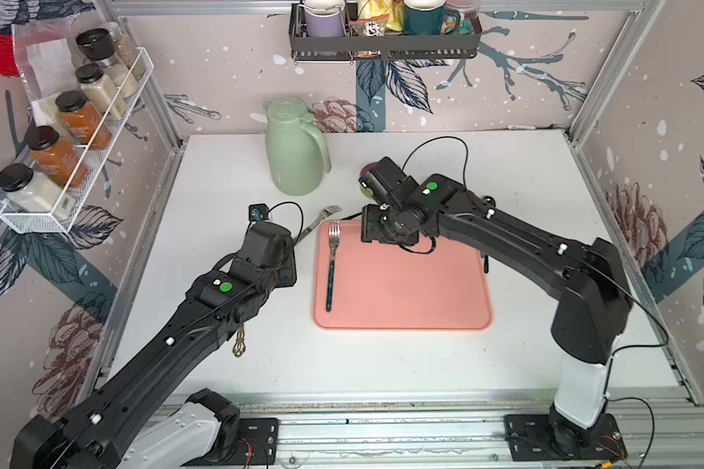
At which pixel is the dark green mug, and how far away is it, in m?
(425, 14), 0.841 m
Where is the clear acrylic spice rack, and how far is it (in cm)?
(53, 209), 63.2 cm
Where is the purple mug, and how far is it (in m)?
(324, 12), 0.810 m
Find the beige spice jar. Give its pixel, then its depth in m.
(98, 89), 0.770 m
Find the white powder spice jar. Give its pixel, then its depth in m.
(24, 189), 0.607 m
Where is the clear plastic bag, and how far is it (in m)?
(49, 56), 0.715 m
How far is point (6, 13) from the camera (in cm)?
69.5
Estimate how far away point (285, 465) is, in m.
0.73
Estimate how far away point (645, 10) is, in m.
0.95
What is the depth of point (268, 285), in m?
0.63
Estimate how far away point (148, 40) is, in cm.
103.4
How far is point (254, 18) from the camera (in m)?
1.02
